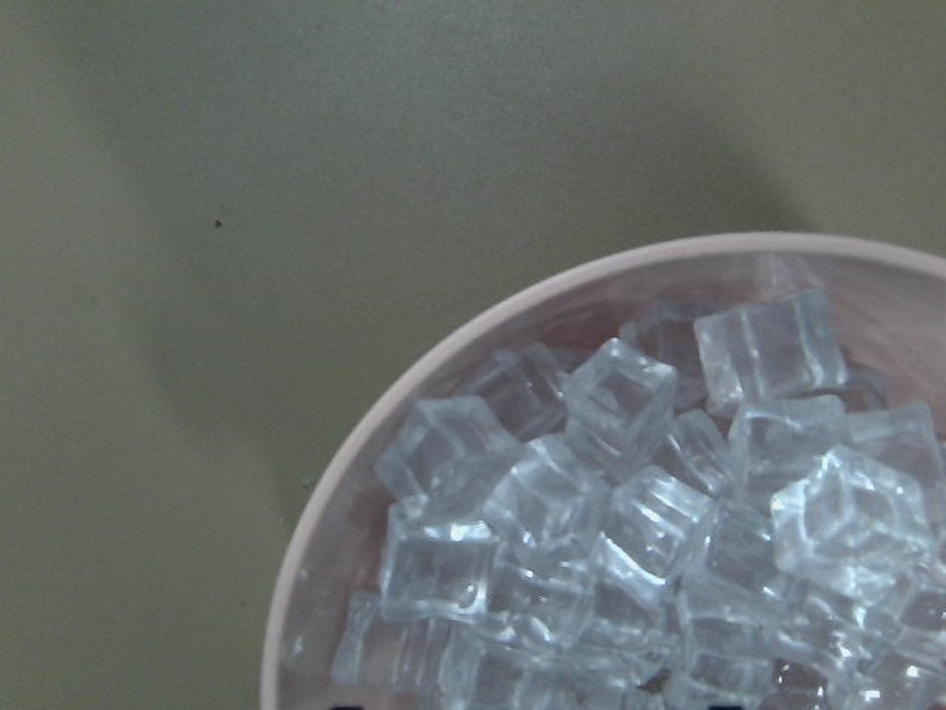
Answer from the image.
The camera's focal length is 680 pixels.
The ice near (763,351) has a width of 3.0 cm.
